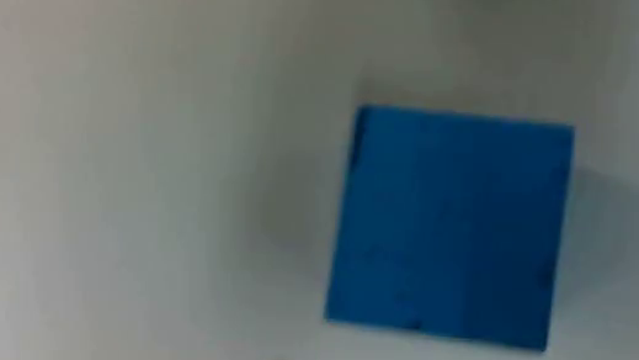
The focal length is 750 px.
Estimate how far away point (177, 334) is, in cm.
22.0
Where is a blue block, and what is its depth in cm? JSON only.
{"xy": [453, 211], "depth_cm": 16.5}
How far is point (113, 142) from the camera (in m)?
0.230
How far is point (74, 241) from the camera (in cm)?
22.7
